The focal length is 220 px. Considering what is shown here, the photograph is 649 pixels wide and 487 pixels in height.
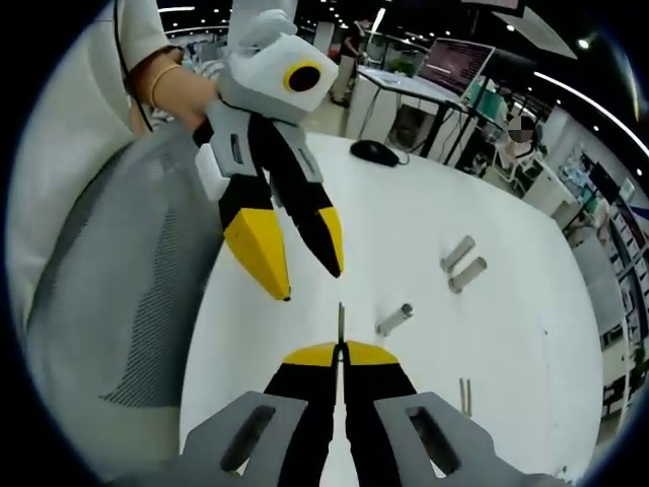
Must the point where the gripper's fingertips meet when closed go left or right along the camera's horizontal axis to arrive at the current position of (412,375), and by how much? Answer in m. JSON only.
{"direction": "right", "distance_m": 0.080}

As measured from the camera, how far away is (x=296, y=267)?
0.828 ft

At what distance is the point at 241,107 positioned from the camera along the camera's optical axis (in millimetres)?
111

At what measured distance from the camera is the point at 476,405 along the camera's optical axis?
170 mm

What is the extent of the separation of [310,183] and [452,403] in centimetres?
27.6

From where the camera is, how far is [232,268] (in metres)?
0.234

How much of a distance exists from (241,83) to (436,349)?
30.8cm

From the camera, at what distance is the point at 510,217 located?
17.71 inches

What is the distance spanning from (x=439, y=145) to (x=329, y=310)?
2.056 m

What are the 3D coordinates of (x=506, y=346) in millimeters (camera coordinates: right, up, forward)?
(262, -152, 225)

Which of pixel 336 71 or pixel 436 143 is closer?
pixel 336 71

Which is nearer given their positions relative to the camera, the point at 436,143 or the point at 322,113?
the point at 436,143

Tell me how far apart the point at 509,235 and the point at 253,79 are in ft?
1.844

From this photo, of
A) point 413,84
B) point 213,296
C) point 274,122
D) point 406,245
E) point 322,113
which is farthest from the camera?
point 322,113

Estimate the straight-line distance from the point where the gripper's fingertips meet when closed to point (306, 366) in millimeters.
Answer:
52

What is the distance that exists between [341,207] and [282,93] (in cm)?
22.3

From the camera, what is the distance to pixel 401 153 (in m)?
0.494

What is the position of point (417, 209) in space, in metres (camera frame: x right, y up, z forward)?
(0.148, 0.069, 0.365)

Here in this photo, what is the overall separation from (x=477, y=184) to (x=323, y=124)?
236.6 cm

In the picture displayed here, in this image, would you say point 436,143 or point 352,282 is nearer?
point 352,282

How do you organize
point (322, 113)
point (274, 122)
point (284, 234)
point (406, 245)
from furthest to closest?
point (322, 113) → point (406, 245) → point (284, 234) → point (274, 122)

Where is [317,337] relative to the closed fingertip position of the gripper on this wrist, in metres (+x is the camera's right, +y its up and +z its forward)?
(-0.022, -0.030, 0.082)

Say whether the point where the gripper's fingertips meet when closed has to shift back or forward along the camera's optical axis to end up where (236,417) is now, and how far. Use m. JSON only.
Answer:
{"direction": "back", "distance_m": 0.084}

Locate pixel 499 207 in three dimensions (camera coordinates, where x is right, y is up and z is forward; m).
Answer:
(0.456, 0.112, 0.464)

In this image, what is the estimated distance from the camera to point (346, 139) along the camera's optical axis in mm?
486

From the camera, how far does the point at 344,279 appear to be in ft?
0.832

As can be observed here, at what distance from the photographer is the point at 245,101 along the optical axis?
0.107 meters
